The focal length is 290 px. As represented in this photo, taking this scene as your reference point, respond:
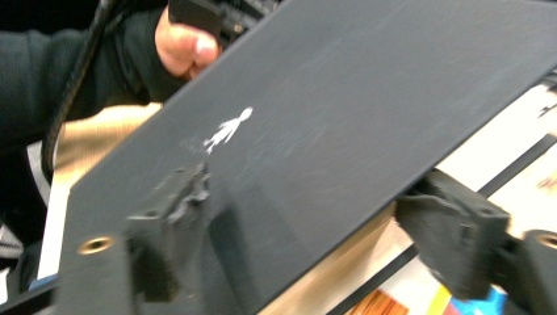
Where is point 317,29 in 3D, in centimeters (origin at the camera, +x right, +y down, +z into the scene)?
(1.8, -5.8, 12.8)

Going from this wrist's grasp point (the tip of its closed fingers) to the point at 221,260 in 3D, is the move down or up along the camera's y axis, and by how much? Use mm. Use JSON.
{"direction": "down", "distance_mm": 27}

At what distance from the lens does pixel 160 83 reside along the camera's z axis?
11.07 inches

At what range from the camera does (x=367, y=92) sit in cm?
9.4

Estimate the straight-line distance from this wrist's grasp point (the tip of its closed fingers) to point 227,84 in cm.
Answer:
6.3

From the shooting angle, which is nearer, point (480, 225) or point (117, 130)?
point (480, 225)

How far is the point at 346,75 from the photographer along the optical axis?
0.101m

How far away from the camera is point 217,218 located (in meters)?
0.099

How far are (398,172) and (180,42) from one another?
0.205 metres

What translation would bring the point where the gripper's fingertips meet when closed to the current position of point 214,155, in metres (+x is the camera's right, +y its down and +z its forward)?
(-0.035, -0.007, 0.007)

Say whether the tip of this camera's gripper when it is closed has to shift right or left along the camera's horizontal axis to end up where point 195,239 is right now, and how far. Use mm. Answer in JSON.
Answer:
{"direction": "left", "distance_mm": 33}

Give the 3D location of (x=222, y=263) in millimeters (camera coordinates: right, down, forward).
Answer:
(-18, 34, 91)

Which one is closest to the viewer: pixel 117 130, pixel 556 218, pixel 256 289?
pixel 256 289

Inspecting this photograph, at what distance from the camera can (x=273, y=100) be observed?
0.117 m

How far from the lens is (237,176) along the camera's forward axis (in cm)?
10.5

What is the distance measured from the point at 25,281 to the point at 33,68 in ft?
0.723

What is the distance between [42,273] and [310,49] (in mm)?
291

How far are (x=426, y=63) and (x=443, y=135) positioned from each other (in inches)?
1.03

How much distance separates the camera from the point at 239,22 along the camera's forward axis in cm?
22.0

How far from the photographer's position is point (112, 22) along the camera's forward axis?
0.888 ft

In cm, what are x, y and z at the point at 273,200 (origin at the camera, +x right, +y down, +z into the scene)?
(-0.1, 1.4, 9.3)

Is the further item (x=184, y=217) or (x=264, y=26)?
(x=264, y=26)

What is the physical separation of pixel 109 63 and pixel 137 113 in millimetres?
141

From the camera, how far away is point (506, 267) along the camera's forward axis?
0.061 meters

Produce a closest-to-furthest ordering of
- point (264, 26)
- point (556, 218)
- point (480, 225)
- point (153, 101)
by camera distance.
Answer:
point (480, 225)
point (264, 26)
point (556, 218)
point (153, 101)

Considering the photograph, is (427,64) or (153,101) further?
(153,101)

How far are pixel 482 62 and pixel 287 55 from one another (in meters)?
0.075
